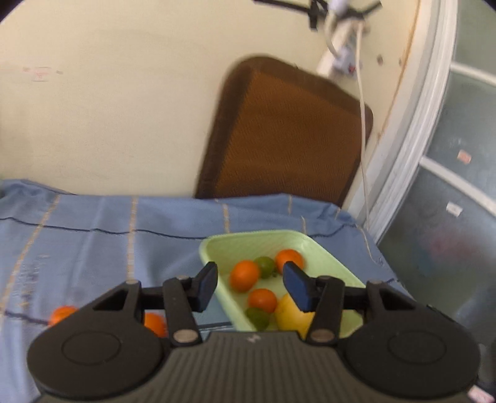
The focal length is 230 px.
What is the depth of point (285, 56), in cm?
34.9
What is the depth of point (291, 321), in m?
0.209
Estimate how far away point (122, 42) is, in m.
0.239
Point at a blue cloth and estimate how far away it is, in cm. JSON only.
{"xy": [68, 248], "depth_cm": 23.2}
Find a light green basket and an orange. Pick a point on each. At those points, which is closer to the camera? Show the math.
Light green basket: pixel (228, 249), depth ≈ 28.9 cm
Orange: pixel (262, 298), depth ≈ 23.8 cm
Comparison: 23.8 < 28.9
Closer to the camera: orange
